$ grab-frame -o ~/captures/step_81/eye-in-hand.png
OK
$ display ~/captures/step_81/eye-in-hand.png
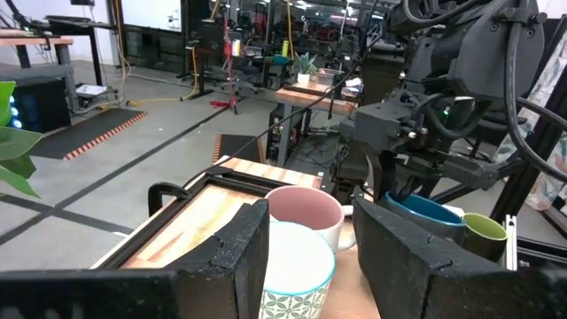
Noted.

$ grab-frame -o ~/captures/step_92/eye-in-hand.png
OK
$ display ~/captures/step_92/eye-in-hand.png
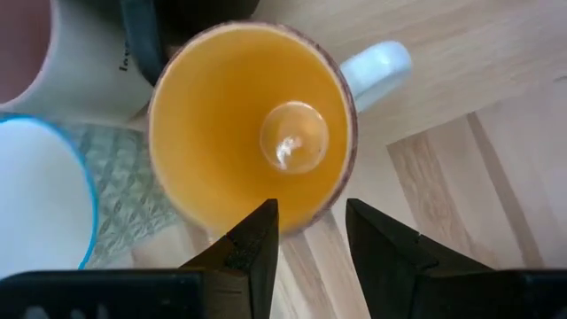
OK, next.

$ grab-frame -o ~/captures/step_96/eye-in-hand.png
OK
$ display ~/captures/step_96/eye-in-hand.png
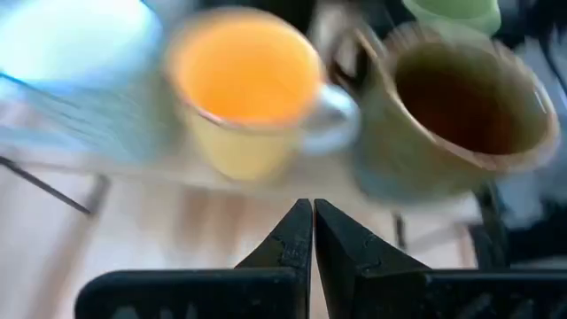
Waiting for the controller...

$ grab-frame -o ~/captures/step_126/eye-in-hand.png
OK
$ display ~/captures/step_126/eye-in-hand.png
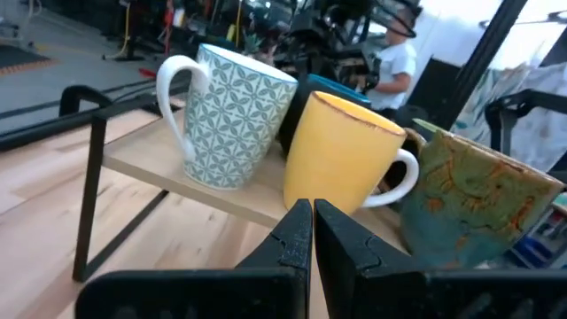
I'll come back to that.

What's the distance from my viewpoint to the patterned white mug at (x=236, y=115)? 23 centimeters.
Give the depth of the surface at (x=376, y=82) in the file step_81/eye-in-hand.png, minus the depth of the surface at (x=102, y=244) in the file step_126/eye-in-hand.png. 17 centimeters.
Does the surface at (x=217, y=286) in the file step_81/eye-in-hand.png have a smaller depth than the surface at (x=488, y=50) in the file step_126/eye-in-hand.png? Yes.
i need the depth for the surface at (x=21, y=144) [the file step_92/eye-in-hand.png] 12 centimeters.
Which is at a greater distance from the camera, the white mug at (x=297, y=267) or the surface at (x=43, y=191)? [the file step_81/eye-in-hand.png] The surface at (x=43, y=191).
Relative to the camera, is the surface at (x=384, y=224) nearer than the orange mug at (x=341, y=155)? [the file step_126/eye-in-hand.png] No.
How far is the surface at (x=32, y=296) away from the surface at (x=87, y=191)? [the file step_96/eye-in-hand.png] 12 centimeters.
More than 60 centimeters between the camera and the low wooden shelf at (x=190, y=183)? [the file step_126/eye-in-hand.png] No.
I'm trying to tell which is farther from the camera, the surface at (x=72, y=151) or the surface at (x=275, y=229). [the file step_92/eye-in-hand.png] The surface at (x=72, y=151).
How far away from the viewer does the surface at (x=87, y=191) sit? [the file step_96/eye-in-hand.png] 37 centimeters.
